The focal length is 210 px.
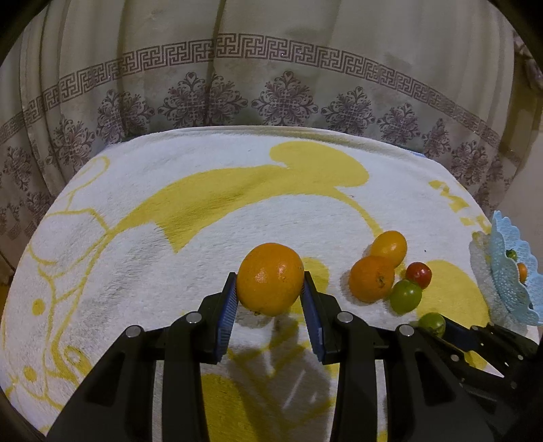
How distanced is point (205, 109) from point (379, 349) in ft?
1.486

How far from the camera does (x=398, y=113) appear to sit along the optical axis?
1.291ft

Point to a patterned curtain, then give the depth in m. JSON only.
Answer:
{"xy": [272, 85], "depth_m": 0.347}

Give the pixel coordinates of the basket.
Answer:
(509, 272)

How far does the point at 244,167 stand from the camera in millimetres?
258

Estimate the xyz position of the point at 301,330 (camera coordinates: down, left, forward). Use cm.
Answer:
(7.7, -2.3, 13.6)

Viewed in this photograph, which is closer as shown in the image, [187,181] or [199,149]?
[187,181]

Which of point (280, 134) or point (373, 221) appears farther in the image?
point (280, 134)

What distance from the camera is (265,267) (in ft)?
0.337

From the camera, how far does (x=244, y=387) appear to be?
0.337 feet

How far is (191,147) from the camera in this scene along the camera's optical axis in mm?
282

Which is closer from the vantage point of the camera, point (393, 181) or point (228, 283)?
point (228, 283)

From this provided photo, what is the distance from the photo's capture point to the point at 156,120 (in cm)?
35.8

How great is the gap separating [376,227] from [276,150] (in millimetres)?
185

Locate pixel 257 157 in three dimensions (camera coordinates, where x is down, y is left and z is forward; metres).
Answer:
(-0.093, 0.017, 0.283)

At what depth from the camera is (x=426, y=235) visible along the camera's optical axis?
0.697ft

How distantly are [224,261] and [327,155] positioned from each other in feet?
0.802

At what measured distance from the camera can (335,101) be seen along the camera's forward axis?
0.373 metres

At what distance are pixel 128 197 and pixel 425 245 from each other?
13.97 inches
